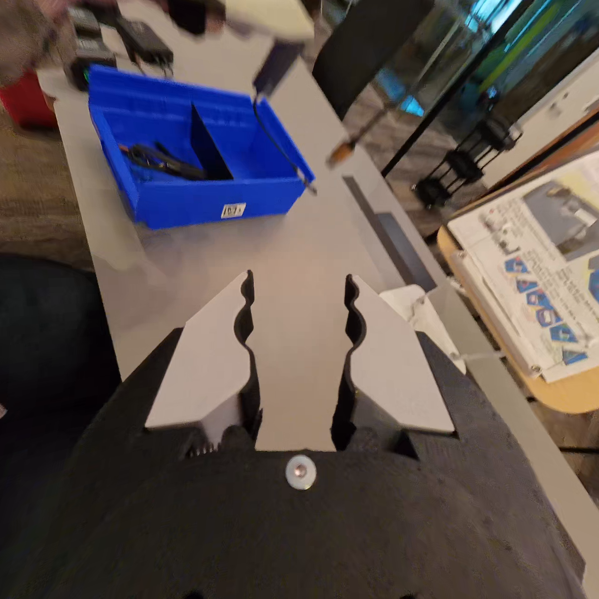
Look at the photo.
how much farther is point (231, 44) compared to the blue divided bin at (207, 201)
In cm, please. 37.7
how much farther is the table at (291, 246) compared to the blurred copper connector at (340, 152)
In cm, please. 30.2
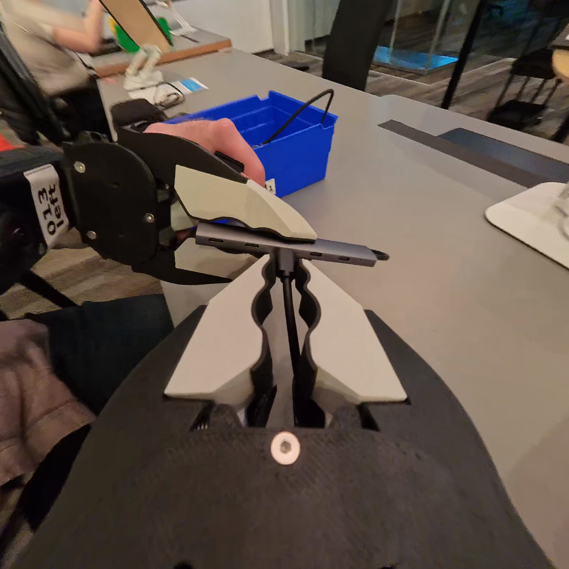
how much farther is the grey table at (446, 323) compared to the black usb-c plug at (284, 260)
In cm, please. 11.8
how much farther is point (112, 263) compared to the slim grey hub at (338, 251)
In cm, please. 121.4
